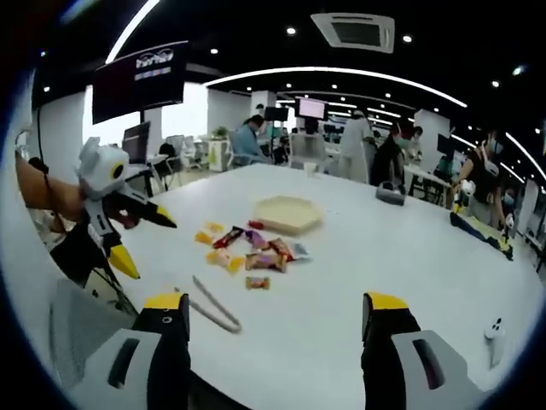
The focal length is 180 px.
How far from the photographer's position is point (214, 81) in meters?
4.055

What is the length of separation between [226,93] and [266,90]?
1.377 meters

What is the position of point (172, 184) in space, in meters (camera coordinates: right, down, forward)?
(-1.977, -0.503, 3.022)

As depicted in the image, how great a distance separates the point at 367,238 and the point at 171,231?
22.46 inches

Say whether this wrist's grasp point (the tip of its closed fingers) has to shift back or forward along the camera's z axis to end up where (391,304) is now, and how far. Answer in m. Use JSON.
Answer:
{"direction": "back", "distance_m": 0.049}

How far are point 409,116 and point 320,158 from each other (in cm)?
511.3

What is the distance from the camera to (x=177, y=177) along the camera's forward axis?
3.498 metres

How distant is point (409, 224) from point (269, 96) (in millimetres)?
6216

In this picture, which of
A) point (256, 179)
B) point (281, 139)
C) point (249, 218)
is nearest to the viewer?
point (249, 218)

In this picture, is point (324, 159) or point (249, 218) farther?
point (324, 159)

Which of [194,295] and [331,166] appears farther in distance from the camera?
[331,166]

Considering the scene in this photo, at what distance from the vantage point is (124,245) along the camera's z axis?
36.2cm

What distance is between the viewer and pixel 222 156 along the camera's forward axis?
12.375ft

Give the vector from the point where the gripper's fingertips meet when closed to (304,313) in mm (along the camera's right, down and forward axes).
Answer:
(35, 115, 138)

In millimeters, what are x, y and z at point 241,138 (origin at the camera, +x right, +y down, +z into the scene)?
(-494, -1015, 2355)

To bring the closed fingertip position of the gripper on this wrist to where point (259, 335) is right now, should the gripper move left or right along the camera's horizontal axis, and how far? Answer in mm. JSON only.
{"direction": "left", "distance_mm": 36}

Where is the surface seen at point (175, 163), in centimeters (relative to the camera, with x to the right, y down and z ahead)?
(-142.3, -67.2, 219.9)

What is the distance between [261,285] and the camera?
0.315m

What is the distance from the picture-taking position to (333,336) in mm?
221

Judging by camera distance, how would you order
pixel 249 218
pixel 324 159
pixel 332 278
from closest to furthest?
pixel 332 278, pixel 249 218, pixel 324 159

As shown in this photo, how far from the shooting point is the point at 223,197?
2.294 ft

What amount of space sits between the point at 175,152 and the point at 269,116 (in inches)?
89.79

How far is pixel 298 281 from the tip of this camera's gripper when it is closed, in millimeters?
225

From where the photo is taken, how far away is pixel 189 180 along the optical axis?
3287 millimetres

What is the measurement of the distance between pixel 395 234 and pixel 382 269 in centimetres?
21.8

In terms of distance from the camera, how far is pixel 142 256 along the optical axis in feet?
1.123

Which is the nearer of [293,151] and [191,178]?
[293,151]
